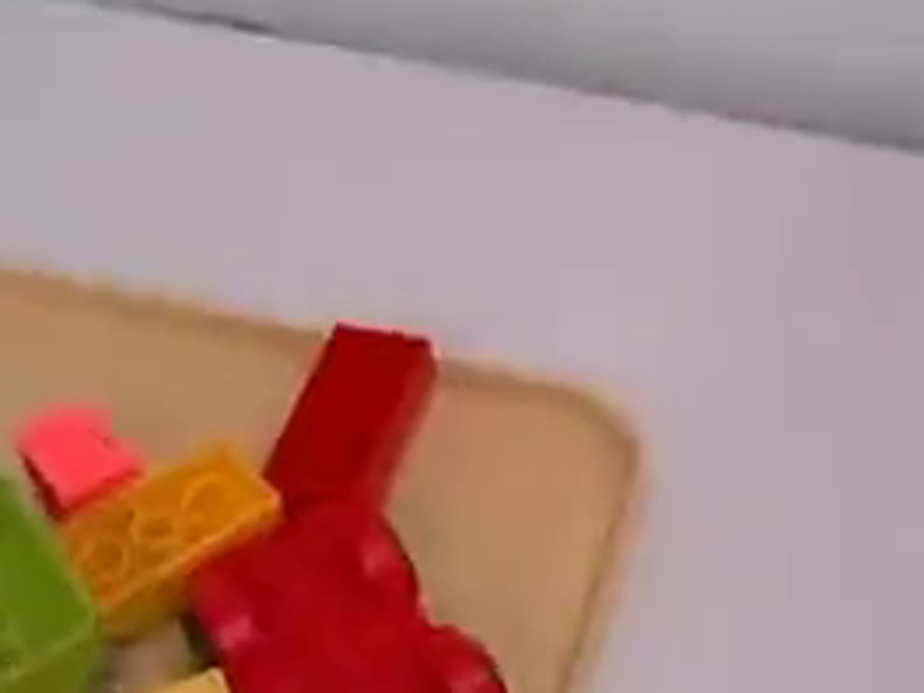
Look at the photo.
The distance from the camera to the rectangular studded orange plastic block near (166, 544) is 383 millimeters.
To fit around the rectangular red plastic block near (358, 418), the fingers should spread 36 millimeters.
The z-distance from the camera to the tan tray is 424 millimeters.
